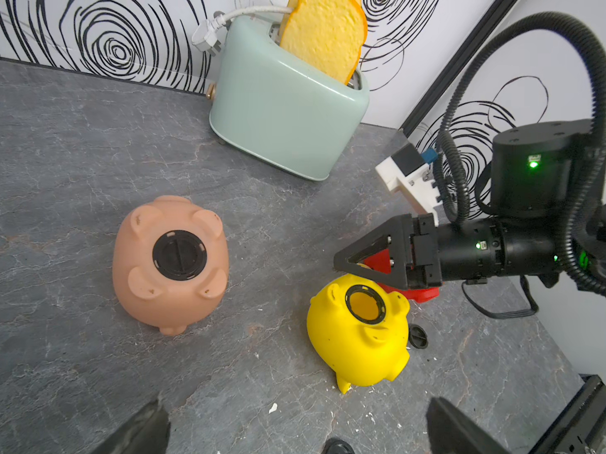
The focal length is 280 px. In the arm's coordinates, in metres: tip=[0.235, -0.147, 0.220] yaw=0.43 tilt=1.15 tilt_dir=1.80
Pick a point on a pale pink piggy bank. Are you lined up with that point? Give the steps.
Pale pink piggy bank: pixel (170, 262)
Going straight down, the gripper lands at: (199, 450)
Offset right in the picture ~ -0.061 m
Offset up in the picture ~ 0.118 m
Picture right, in the arm's axes = (cos(yaw), sin(yaw)) = (cos(0.43), sin(0.43)) = (0.909, 0.417)
Picture up, in the arm's axes = (-sin(yaw), cos(yaw)) = (-0.417, 0.909)
Move = offset right * picture right + offset up * picture up = -0.061 * (0.909, 0.417) + 0.118 * (-0.417, 0.909) = (-0.105, 0.082) m
Goal = tip + move = (0.235, -0.147) + (-0.105, 0.082) = (0.130, -0.065) m
Distance to move = sqrt((-0.105)**2 + 0.082**2) = 0.133 m
Lined up (within 0.02 m)? 0.133 >= 0.02, so no
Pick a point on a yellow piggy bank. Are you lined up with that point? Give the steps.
Yellow piggy bank: pixel (359, 332)
Going straight down, the gripper lands at: (199, 450)
Offset right in the picture ~ 0.123 m
Offset up in the picture ~ 0.088 m
Picture right, in the arm's axes = (cos(yaw), sin(yaw)) = (cos(0.43), sin(0.43)) = (0.909, 0.417)
Picture up, in the arm's axes = (-sin(yaw), cos(yaw)) = (-0.417, 0.909)
Move = offset right * picture right + offset up * picture up = 0.123 * (0.909, 0.417) + 0.088 * (-0.417, 0.909) = (0.075, 0.131) m
Goal = tip + move = (0.235, -0.147) + (0.075, 0.131) = (0.310, -0.016) m
Distance to move = sqrt(0.075**2 + 0.131**2) = 0.151 m
Lined up (within 0.02 m)? 0.151 >= 0.02, so no
